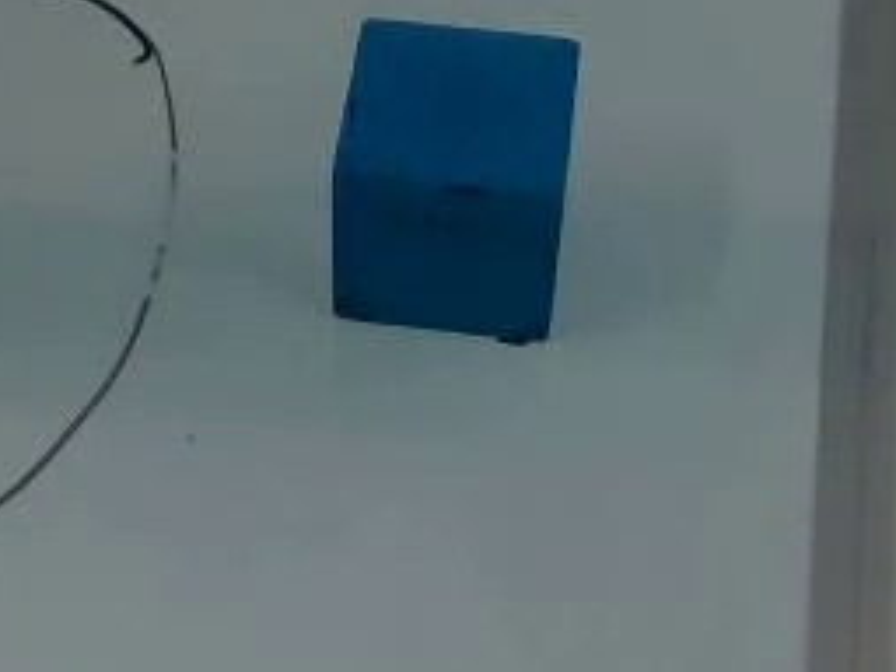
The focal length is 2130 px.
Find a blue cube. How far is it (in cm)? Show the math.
Pixel: (463, 110)
Edge pixels: (434, 326), (465, 30)
Span in pixels = sqrt((465 - 434)^2 + (326 - 30)^2) = 298 px
Actual span: about 6.5 cm
Distance = focal length * actual span / span in pixels = 2130 * 6.5 / 298 = 46.5 cm
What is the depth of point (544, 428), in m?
0.46
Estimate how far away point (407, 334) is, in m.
0.48
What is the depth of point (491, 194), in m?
0.44
